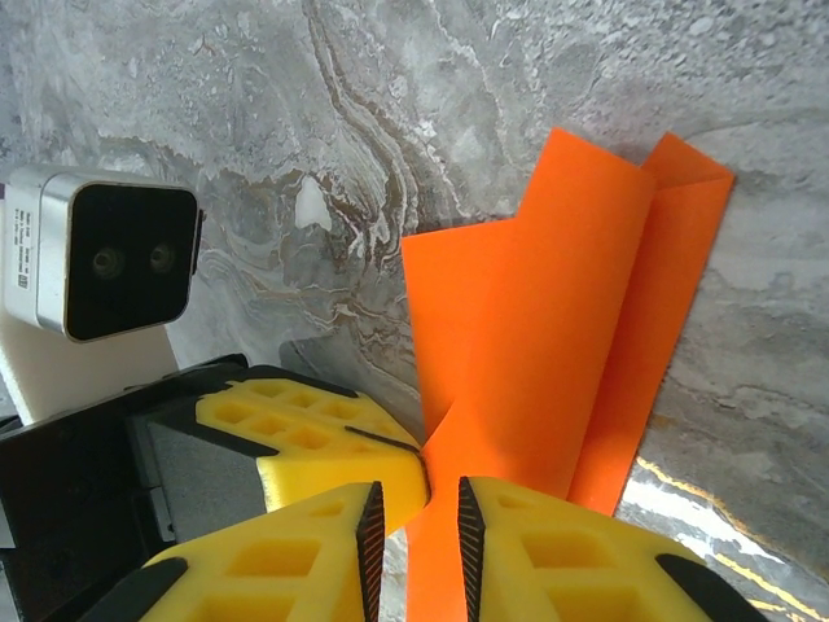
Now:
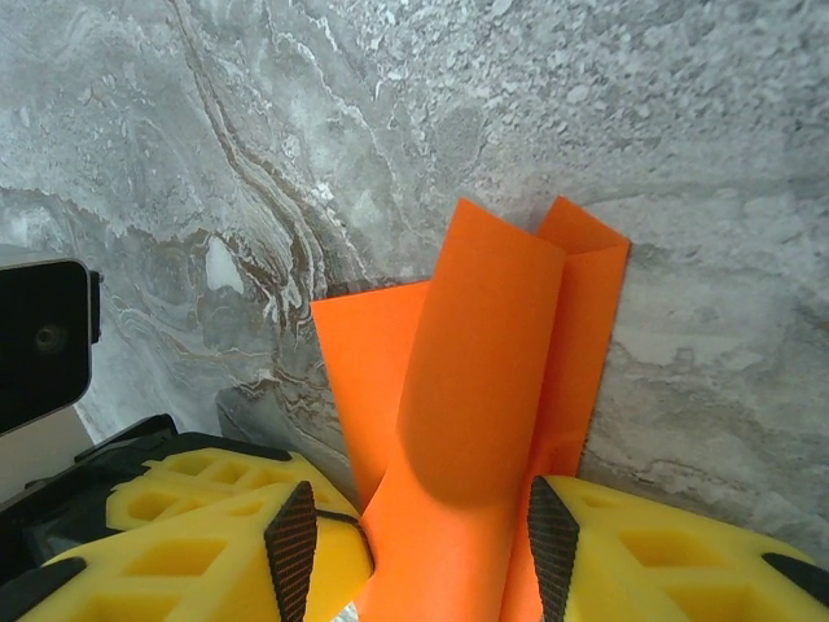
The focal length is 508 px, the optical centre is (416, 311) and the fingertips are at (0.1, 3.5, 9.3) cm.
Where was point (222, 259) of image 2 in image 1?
[313, 198]
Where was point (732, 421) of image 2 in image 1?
[826, 345]
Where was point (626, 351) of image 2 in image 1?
[721, 277]
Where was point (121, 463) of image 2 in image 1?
[204, 381]
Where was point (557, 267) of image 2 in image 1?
[649, 192]
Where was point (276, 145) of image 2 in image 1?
[383, 86]
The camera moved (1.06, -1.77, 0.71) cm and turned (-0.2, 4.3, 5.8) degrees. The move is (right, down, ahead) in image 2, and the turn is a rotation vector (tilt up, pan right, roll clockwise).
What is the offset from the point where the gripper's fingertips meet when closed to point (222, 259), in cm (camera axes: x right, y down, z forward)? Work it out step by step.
In image 1: (313, 198)
Lens distortion: small
Without the rotation = (313, 198) rotated by (0.2, -4.3, -5.8) degrees = (261, 207)
Disparity in y = 207 - 259 = -52 px
Pixels from centre = 207 - 311 = -104 px
Depth = (focal length * move down - pixels from centre * move ahead) / disparity = (508 * (-1.77) - (-104) * 0.71) / (-52) = (-899.16 - (-73.84)) / (-52) = -825.32 / (-52) = 15.9 cm
Right of the camera = (x - centre x) * depth / focal length = (222 - 416) * 15.9 / 508 = -6.1 cm
Down from the camera = (y - centre y) * depth / focal length = (259 - 311) * 15.9 / 508 = -1.6 cm
From the fingertips = (right, down, depth) - fingertips = (-6.1, -1.6, 15.9) - (0.1, 3.5, 9.3) = (-6.2, -5.1, 6.6) cm
Between the fingers? no
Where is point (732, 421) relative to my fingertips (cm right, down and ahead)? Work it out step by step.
In image 1: (826, 345)
Lens distortion: small
Without the rotation = (826, 345) rotated by (0.2, -4.3, -5.8) degrees = (768, 304)
Disparity in y = 304 - 421 = -117 px
Pixels from centre = 304 - 311 = -7 px
Depth = (focal length * move down - pixels from centre * move ahead) / disparity = (508 * (-1.77) - (-7) * 0.71) / (-117) = (-899.16 - (-4.97)) / (-117) = -894.19 / (-117) = 7.6 cm
Right of the camera = (x - centre x) * depth / focal length = (732 - 416) * 7.6 / 508 = 4.7 cm
Down from the camera = (y - centre y) * depth / focal length = (421 - 311) * 7.6 / 508 = 1.6 cm
From the fingertips = (right, down, depth) - fingertips = (4.7, 1.6, 7.6) - (0.1, 3.5, 9.3) = (4.6, -1.9, -1.7) cm
Between the fingers? no
